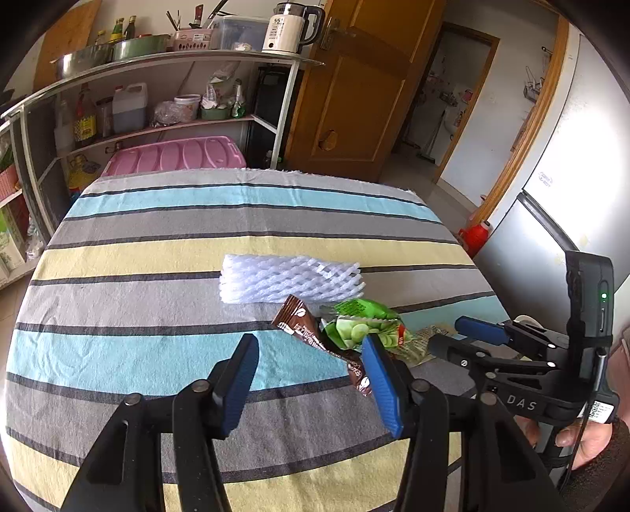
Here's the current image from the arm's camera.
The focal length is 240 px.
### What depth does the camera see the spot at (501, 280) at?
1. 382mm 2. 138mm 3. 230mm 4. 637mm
4.

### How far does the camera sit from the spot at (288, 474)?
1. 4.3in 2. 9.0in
1.

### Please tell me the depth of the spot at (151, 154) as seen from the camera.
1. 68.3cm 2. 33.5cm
1.

